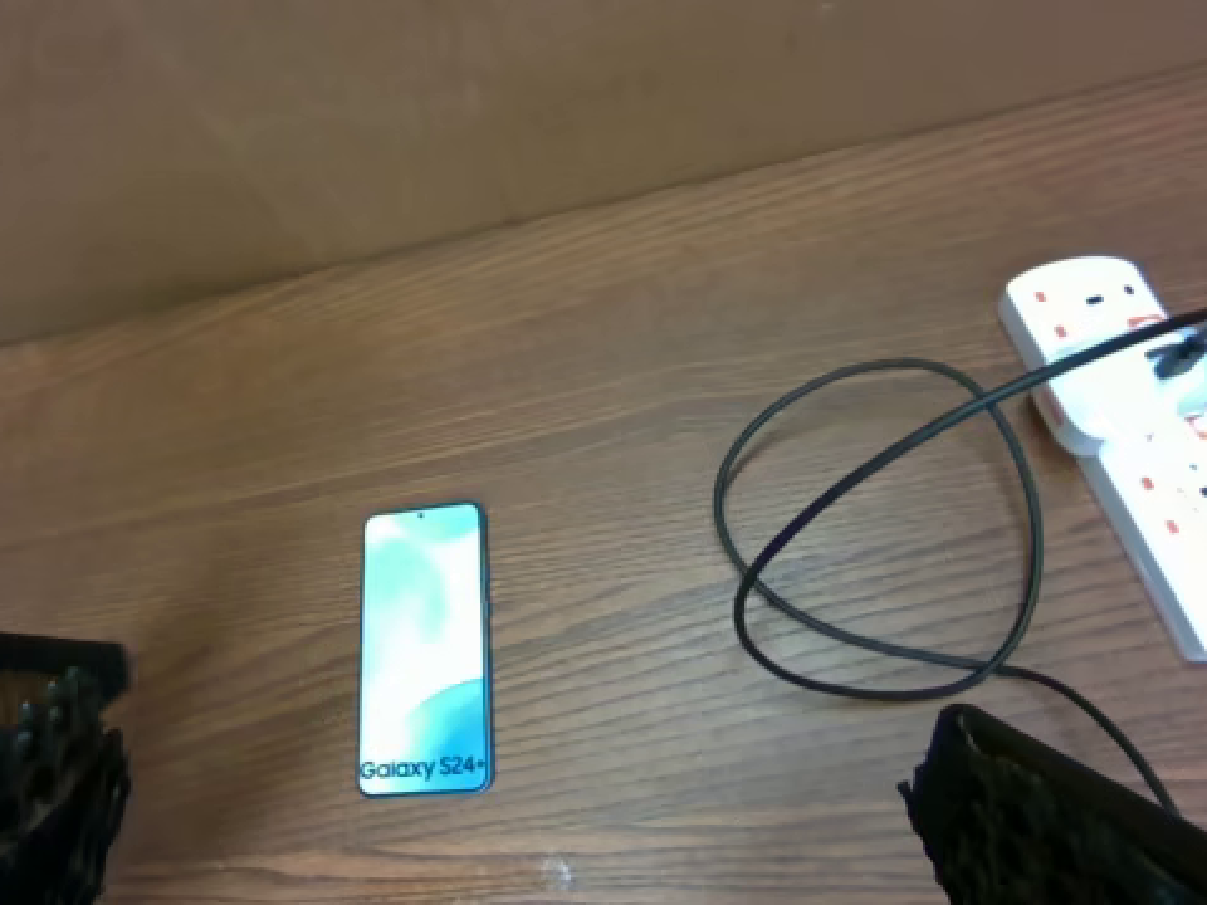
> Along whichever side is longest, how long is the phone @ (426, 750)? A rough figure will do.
156 mm
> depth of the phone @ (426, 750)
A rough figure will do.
434 mm
